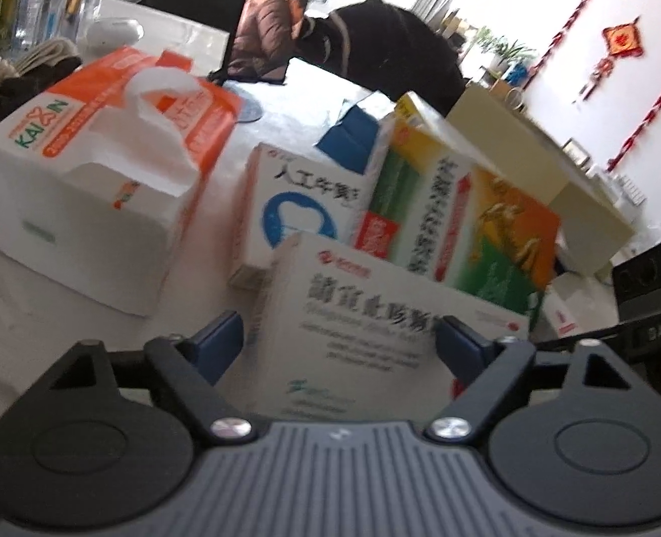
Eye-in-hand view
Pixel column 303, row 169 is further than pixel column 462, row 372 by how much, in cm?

around 9.1 cm

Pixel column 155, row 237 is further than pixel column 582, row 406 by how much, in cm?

around 6.0 cm

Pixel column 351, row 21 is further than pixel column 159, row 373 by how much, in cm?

around 83.0 cm

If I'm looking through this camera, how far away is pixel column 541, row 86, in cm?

around 275.6 cm

